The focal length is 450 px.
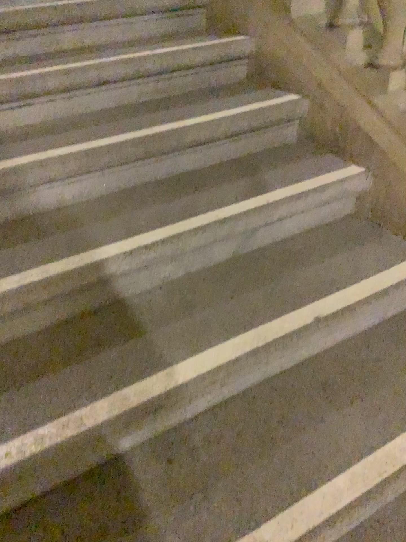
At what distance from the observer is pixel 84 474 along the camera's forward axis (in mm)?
951

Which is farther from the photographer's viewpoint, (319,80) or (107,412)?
(319,80)

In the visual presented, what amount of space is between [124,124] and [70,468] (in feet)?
3.28

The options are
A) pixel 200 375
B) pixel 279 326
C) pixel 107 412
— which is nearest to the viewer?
pixel 107 412

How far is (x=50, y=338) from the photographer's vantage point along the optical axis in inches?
42.8

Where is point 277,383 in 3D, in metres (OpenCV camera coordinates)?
(0.19, 0.30, 1.14)

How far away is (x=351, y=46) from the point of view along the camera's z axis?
1462mm

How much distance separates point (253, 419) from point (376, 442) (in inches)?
10.6

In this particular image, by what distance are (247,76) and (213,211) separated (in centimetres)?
81

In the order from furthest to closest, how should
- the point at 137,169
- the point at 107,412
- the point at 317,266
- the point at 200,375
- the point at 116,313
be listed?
the point at 137,169 > the point at 317,266 > the point at 116,313 > the point at 200,375 > the point at 107,412

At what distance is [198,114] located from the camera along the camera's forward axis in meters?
1.44

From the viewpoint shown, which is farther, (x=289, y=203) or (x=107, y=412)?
(x=289, y=203)

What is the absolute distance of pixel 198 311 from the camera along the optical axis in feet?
3.73

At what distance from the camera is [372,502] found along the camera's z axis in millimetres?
887

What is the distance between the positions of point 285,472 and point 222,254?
594 millimetres

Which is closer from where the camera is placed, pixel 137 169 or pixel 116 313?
pixel 116 313

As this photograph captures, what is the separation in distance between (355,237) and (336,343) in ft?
1.13

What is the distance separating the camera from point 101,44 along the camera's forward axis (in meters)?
1.68

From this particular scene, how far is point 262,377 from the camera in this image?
1.06 m

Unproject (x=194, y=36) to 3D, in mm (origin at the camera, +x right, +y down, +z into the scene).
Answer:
(-31, -955, 1874)

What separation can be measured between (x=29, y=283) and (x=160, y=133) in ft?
2.01

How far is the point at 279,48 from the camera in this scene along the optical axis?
1.57 meters

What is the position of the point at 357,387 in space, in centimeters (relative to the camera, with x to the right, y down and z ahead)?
(38, 30, 110)
